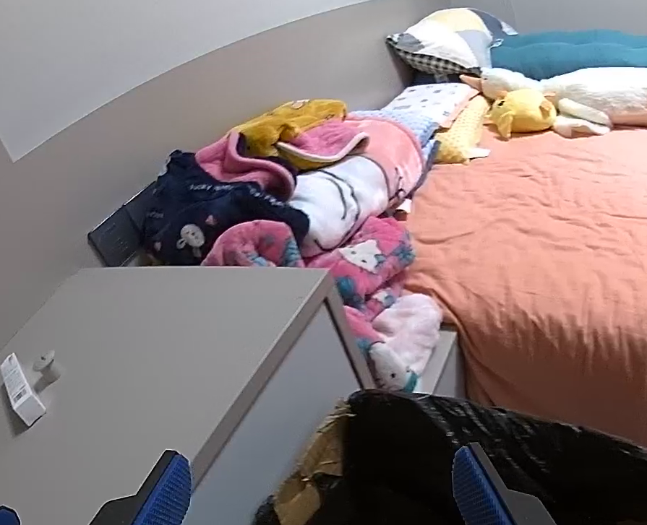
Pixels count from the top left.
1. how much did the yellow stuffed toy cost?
the photo doesn't show a price for it, so i can't tell.
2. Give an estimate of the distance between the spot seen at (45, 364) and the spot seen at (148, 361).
Roughly 5.4 inches
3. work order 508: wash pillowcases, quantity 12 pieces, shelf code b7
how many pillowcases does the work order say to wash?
it says to wash 12 pieces.
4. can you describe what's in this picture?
it's a bedroom with a bed, stuffed toys and pillows, a pile of colourful clothes and blankets, a pale cabinet top with a small white box on it, and a black plastic liner in front.
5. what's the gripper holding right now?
nothing, it's empty
